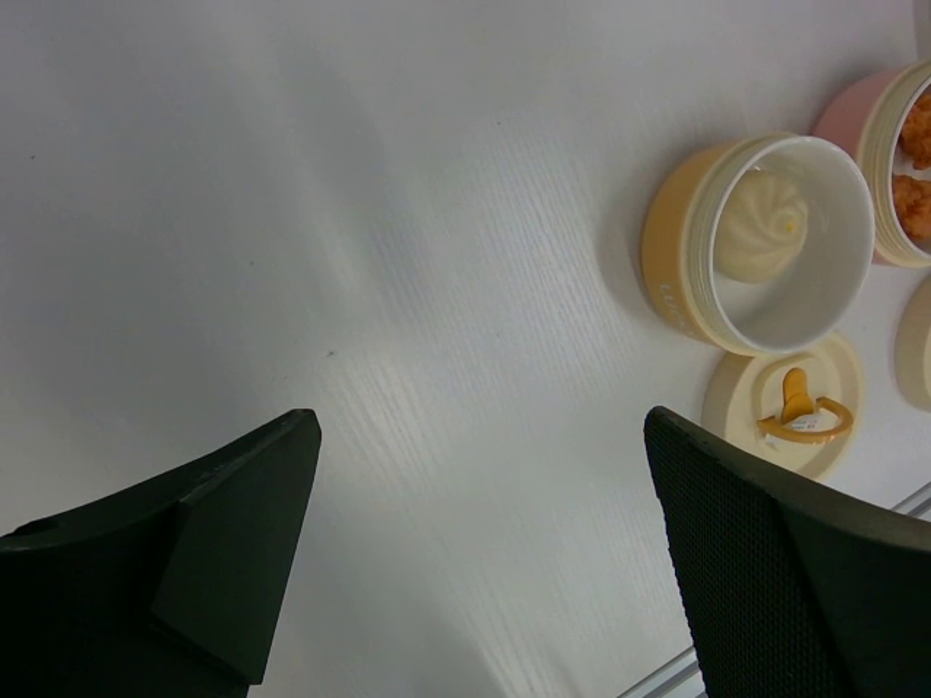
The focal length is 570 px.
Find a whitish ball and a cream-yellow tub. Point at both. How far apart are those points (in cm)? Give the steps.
Whitish ball: at (765, 226), depth ~ 28.9 cm
Cream-yellow tub: at (678, 246), depth ~ 28.4 cm
Gap across the image ~ 4.8 cm
Depth gap = 28.9 - 28.4 = 0.5 cm
Total distance = sqrt(gap across the image**2 + depth gap**2) = sqrt(4.8**2 + 0.5**2) = 4.8 cm
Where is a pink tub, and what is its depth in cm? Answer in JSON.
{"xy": [850, 117], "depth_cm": 32.1}
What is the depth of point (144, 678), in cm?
7.8
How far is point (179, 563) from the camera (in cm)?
8.4
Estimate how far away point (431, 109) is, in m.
0.27
